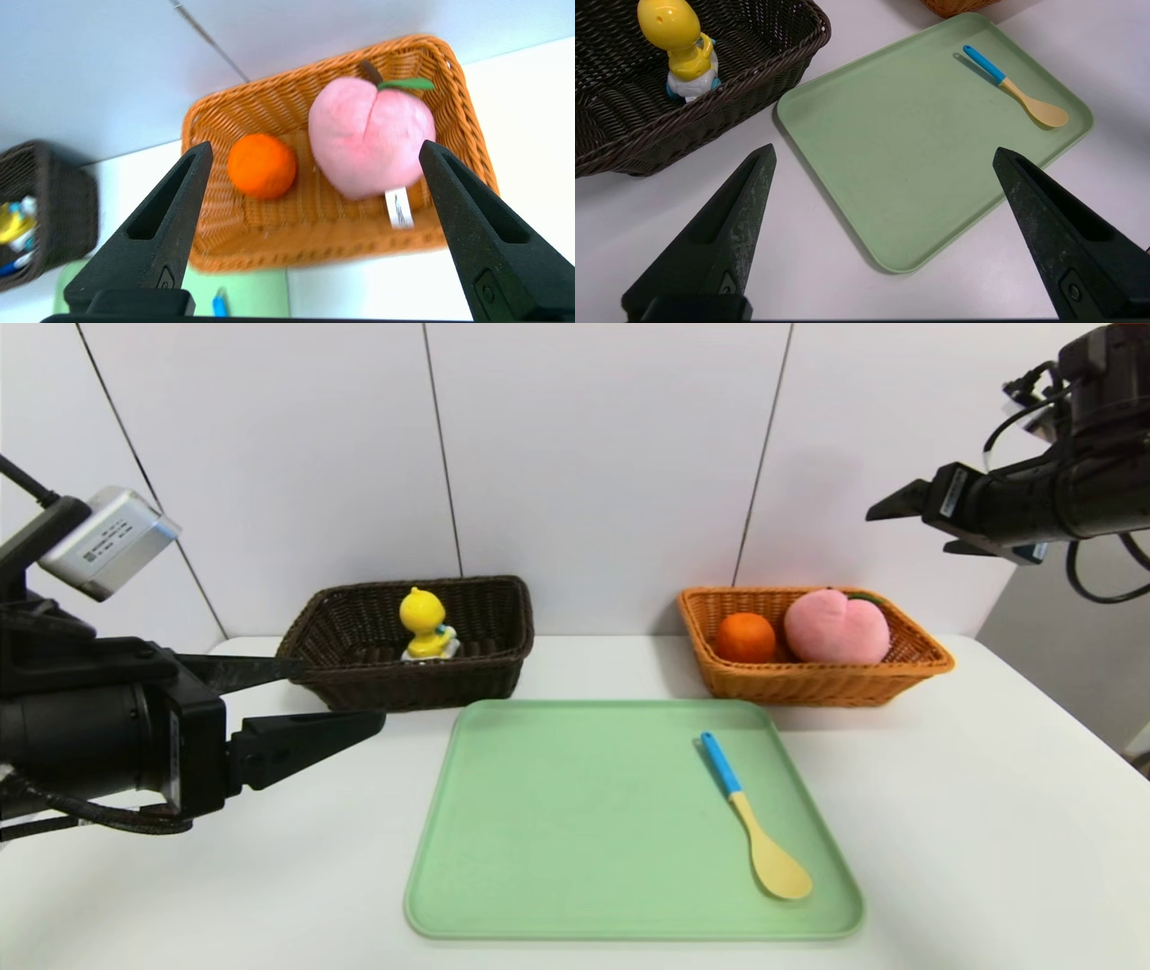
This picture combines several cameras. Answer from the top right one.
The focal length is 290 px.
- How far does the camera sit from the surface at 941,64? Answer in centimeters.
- 44.5 cm
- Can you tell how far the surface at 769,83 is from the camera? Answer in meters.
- 0.328 m
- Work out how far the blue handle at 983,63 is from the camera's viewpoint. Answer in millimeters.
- 431 mm
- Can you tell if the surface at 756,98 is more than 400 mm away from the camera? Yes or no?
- no
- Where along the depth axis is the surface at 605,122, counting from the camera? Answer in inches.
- 13.6 in
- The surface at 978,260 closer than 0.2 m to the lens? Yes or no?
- no
